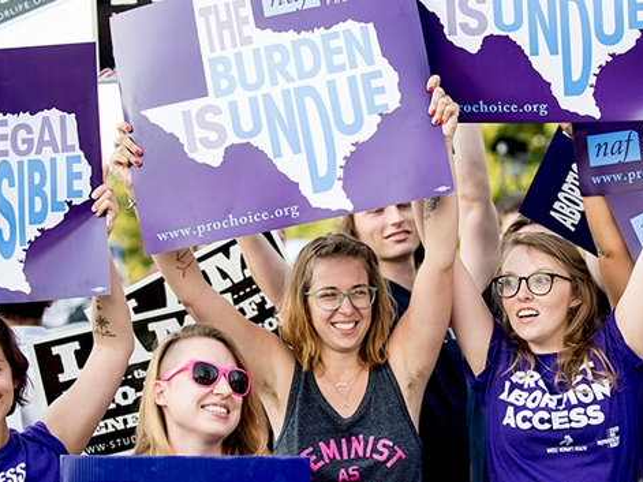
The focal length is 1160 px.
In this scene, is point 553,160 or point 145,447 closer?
point 145,447

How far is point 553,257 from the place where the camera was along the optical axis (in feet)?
12.9

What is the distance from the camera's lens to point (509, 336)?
4.00 meters

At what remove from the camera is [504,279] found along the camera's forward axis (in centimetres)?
394

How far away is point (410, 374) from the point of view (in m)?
3.92

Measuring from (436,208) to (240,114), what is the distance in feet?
2.37

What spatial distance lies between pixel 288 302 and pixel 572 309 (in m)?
0.97

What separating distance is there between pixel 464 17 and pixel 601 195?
2.57ft

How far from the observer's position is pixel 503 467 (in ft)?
12.4

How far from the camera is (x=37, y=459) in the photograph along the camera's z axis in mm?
3645

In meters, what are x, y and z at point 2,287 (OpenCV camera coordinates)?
(-1.05, 0.15, 3.82)

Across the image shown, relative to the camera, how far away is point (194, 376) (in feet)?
11.4

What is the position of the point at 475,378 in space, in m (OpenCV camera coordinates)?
(0.52, 0.47, 3.93)

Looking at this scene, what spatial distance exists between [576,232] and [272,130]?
1260 mm

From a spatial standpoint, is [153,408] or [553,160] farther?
[553,160]

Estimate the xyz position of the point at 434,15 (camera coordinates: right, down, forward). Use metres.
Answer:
(0.39, -0.77, 3.98)

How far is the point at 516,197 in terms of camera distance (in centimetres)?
611

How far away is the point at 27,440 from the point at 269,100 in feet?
4.43

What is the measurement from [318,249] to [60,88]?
3.38ft

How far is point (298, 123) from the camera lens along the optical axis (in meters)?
3.84

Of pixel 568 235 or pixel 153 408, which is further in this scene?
pixel 568 235
